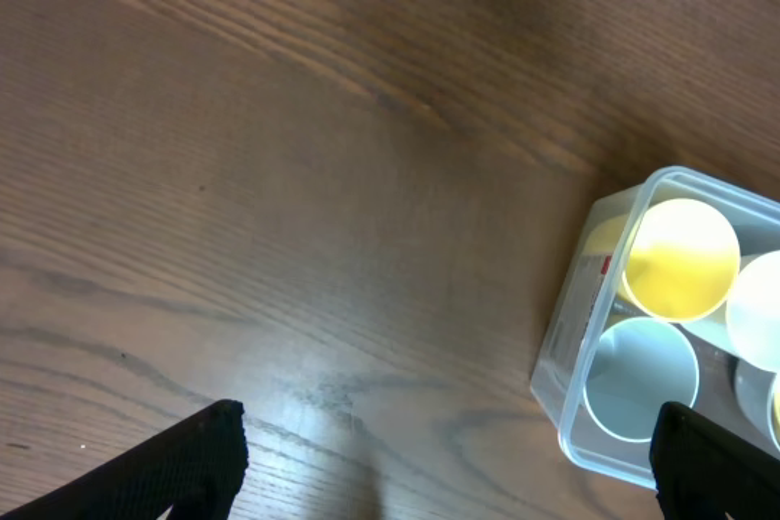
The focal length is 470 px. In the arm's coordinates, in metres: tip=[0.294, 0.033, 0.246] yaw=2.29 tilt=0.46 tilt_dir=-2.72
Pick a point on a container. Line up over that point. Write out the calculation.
Container: at (774, 228)
Where the gripper would land: (390, 297)
Offset right in the picture: about 0.240 m
Offset up in the picture: about 0.053 m
Picture right, in the arm's axes = (cos(yaw), sin(yaw)) = (cos(2.29), sin(2.29)) = (-0.659, 0.752)
Picture up, in the arm's axes = (-sin(yaw), cos(yaw)) = (-0.752, -0.659)
Move = offset right * picture right + offset up * picture up = 0.240 * (-0.659, 0.752) + 0.053 * (-0.752, -0.659) = (-0.198, 0.146) m
Target = tip + move = (0.294, 0.033) + (-0.198, 0.146) = (0.096, 0.179) m
Length of the move = sqrt((-0.198)^2 + 0.146^2) = 0.246 m
Lined up before the move (within 0.02 m)? 0.246 >= 0.02, so no
